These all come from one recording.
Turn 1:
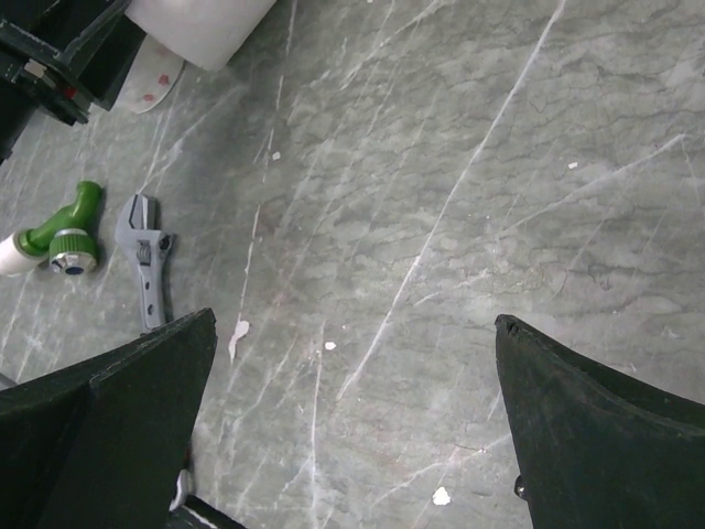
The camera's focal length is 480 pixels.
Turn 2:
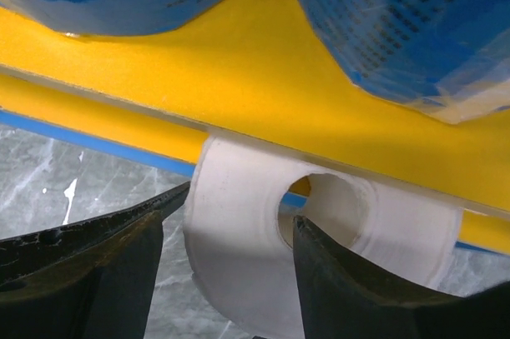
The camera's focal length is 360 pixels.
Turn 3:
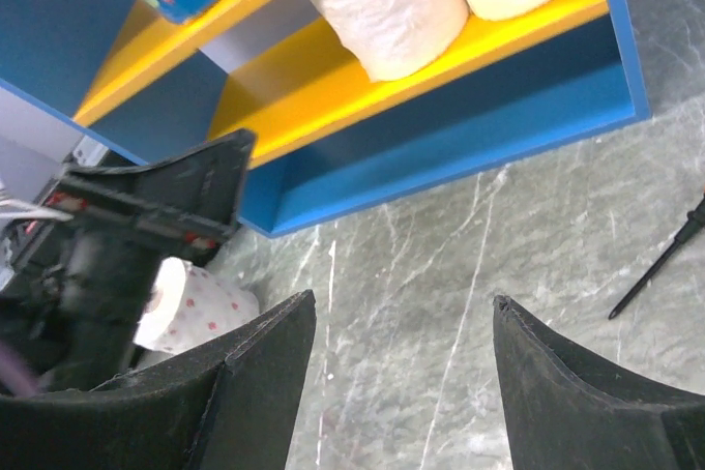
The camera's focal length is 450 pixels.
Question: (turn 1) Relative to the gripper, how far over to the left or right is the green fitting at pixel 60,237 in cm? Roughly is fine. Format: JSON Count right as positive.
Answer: {"right_cm": -28}

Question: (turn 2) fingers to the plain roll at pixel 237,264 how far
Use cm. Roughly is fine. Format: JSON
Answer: {"value_cm": 2}

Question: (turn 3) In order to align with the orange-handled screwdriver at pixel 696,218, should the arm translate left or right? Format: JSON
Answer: {"value": "right"}

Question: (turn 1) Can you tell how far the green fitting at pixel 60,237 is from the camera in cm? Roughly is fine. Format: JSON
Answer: {"value_cm": 44}

